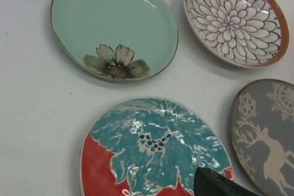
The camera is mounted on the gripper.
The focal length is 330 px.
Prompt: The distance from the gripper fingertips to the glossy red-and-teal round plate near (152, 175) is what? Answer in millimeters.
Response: 284 mm

